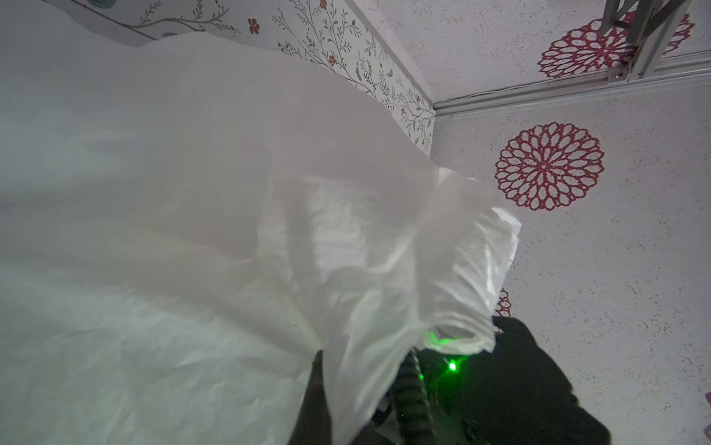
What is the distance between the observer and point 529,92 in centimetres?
68.4

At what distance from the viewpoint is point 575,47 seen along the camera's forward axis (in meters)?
0.55

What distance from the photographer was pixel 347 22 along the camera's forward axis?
16.42 inches

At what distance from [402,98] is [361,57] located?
159 millimetres

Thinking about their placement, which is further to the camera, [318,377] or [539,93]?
[539,93]

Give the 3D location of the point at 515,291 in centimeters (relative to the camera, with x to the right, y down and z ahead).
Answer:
(41.3, 16.7, 67.8)

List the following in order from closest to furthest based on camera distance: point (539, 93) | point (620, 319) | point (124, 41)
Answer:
point (124, 41), point (620, 319), point (539, 93)

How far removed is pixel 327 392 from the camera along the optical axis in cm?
7.1

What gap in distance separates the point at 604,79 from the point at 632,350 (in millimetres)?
547

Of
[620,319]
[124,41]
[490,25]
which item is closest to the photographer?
[124,41]

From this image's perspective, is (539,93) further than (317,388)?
Yes

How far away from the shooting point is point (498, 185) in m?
0.73

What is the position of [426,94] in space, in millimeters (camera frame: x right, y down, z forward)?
(194, -332, 702)

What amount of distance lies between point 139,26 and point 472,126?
795 mm

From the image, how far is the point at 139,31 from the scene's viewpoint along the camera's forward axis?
8.34 inches

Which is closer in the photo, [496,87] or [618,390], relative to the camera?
[618,390]

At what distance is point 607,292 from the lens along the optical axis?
0.58 m

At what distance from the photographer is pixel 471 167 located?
76.9 centimetres

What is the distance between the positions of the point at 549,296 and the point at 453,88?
0.56m

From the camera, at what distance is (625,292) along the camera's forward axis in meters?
0.57

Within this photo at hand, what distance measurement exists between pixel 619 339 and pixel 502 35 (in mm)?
641

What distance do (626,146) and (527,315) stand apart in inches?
16.38

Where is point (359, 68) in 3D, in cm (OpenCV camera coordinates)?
(0.6, -26.2, 45.2)
